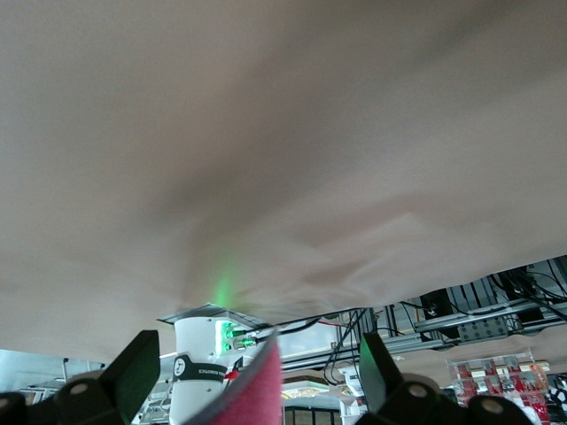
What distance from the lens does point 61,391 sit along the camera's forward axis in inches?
4.08

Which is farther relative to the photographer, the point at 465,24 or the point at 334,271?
the point at 334,271

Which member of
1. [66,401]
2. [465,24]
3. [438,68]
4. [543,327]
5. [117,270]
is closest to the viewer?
[66,401]

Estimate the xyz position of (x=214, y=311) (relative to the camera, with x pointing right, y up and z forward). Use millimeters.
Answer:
(-169, -233, 819)

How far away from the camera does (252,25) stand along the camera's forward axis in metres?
0.268

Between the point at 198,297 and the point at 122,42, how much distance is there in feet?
1.872

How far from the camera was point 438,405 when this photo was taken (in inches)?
3.89

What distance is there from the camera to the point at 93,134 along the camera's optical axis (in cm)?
35.4

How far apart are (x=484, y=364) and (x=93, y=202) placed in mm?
1689

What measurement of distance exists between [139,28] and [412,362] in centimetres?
162.2

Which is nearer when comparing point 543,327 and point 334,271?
point 334,271

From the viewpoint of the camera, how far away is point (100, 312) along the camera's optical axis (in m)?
0.809

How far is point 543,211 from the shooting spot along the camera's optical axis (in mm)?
506

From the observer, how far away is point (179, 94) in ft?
1.045

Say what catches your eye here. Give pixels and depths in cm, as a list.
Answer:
- cloth (257, 390): 19.8 cm

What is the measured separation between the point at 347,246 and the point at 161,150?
13.14 inches

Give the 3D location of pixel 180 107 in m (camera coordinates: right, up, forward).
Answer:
(-0.102, 0.103, 0.331)

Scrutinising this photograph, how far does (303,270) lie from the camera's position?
64.5 cm
